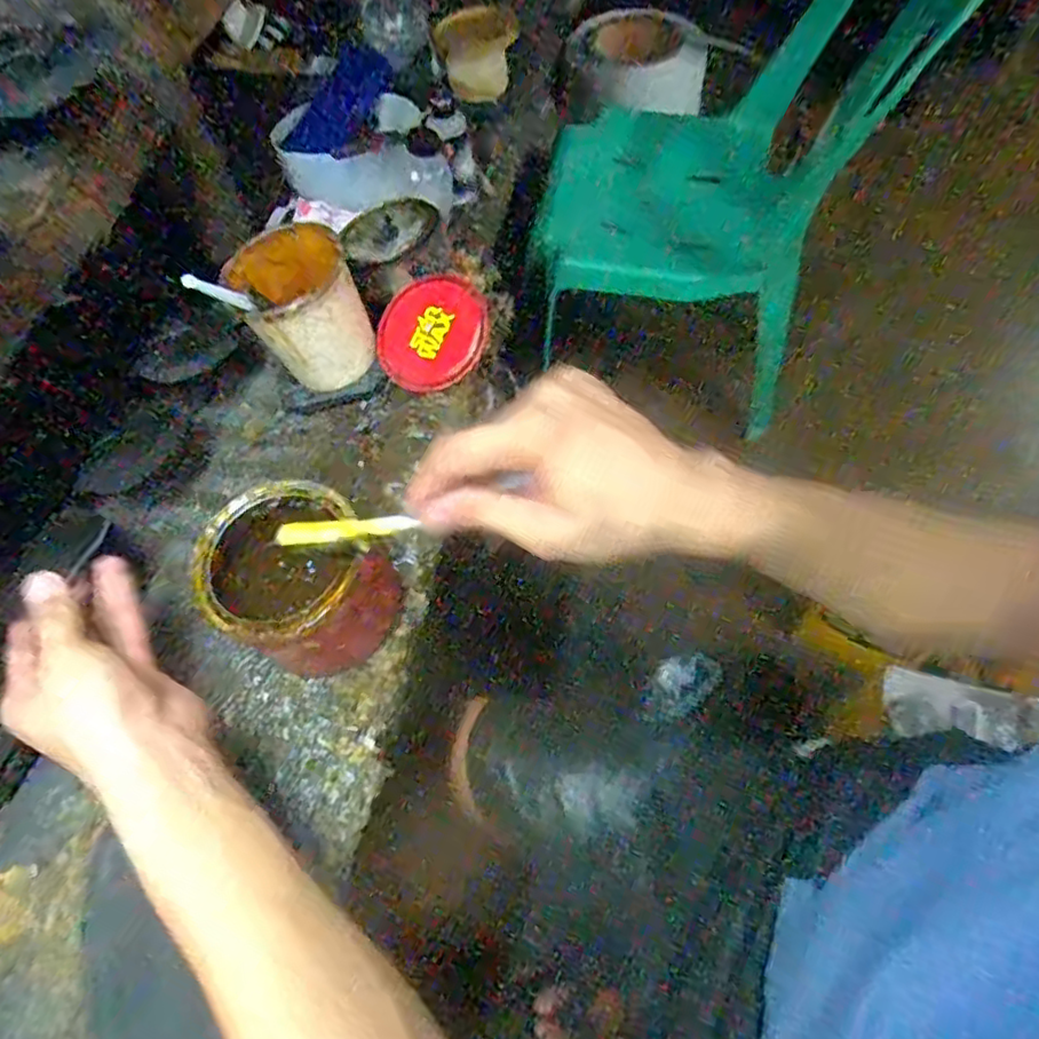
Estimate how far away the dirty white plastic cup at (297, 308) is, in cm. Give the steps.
Edges: (260, 233), (355, 384)
True size ≈ 13.7 cm
Apparent size = √((355 − 260)² + (384 − 233)²) = 178 px
Focal length ≈ 690 px
Depth = focal length × true size / apparent size = 690 × 13.7 / 178 = 53.1 cm
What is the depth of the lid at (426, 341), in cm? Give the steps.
Edges: (432, 275), (432, 392)
True size ≈ 9.5 cm
Apparent size = 392 − 275 = 117 px
Depth = focal length × true size / apparent size = 690 × 9.5 / 117 = 56.0 cm
